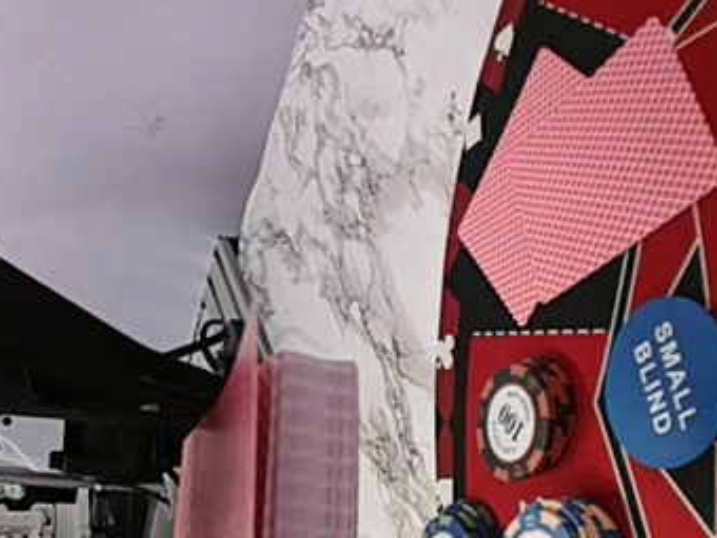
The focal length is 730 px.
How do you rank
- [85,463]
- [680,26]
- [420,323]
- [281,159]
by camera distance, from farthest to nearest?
[281,159] → [85,463] → [420,323] → [680,26]

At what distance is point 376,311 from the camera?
379mm

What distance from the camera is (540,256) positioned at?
0.260 metres

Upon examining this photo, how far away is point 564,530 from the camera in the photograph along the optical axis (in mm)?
201

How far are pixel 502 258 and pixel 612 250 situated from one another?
5.9 cm

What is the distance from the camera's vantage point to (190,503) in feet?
0.520

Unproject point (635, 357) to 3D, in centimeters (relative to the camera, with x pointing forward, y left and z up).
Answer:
(20.8, -8.4, -2.5)

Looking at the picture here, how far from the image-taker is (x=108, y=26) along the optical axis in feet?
1.789

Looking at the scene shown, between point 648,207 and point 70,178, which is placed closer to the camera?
point 648,207

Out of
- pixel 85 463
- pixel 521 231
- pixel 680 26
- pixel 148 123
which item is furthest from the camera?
pixel 148 123

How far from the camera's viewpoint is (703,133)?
197 mm

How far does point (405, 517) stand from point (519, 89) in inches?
7.60

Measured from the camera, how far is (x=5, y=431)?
397 millimetres

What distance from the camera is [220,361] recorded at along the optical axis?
592 millimetres

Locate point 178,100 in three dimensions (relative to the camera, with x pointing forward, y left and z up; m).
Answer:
(0.602, 0.152, 0.147)

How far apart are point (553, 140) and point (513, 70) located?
4.3cm

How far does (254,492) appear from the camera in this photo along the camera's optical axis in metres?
0.111

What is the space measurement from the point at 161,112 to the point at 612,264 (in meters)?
0.471

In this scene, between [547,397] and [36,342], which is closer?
[36,342]

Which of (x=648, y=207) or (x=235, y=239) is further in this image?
(x=235, y=239)

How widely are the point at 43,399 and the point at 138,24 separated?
1.525 feet

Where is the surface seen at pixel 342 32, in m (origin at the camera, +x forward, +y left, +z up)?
(0.459, 0.007, 0.154)

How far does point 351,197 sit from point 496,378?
19.5cm
